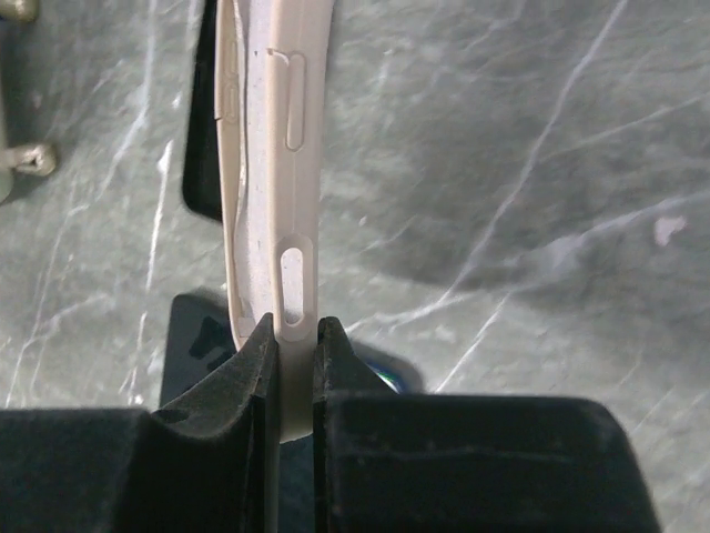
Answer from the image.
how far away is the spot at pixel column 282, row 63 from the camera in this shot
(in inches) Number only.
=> 3.7
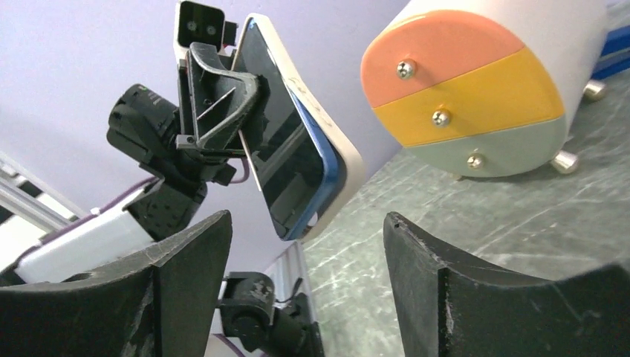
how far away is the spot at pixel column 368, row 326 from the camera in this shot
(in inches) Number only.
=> 16.9
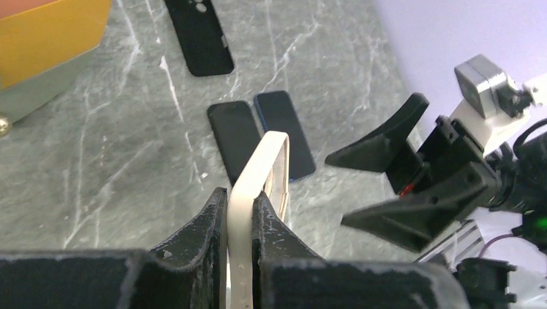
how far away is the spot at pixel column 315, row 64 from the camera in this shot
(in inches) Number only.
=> 24.3
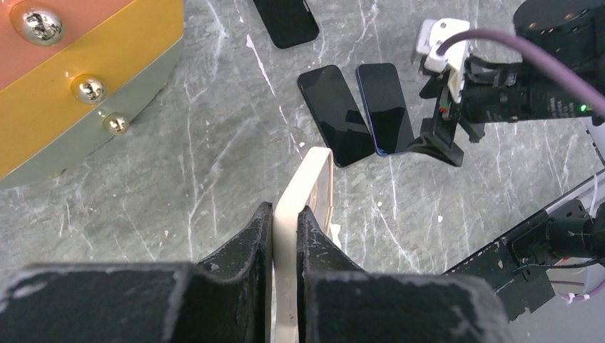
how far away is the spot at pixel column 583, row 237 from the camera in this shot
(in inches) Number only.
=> 18.2
